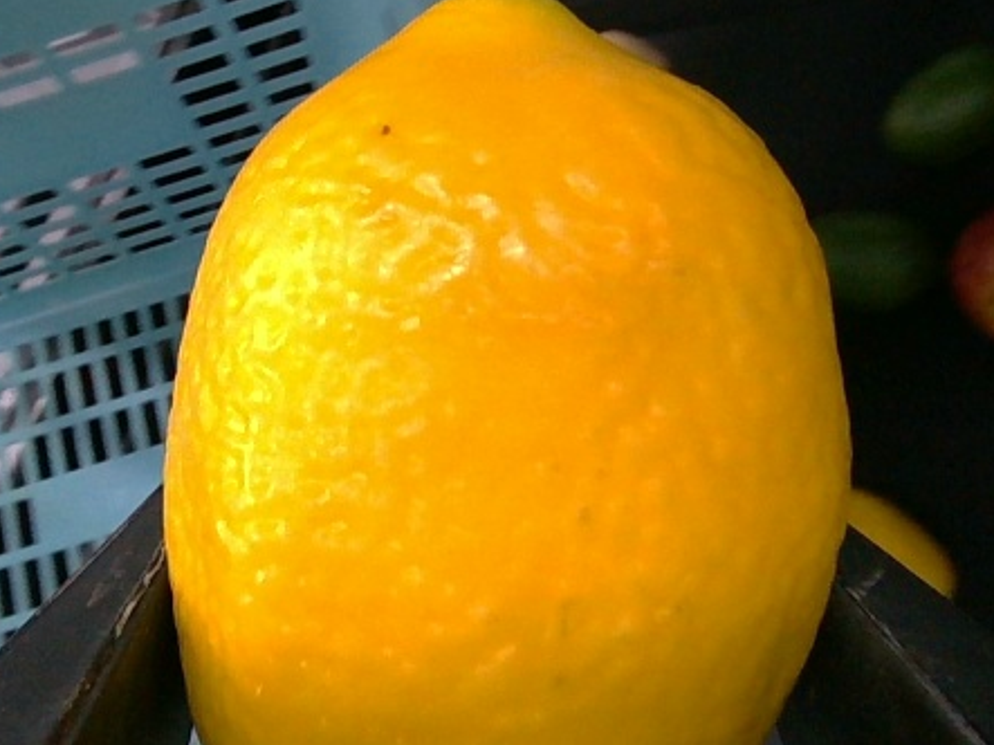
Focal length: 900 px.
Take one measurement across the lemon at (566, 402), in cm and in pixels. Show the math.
Actual span ≈ 5.5 cm
Edges: (173, 402), (844, 402)
Span in the image = 844 - 173 = 671 px
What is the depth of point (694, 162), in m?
0.068
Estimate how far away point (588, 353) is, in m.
0.063
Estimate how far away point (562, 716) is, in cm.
6.1
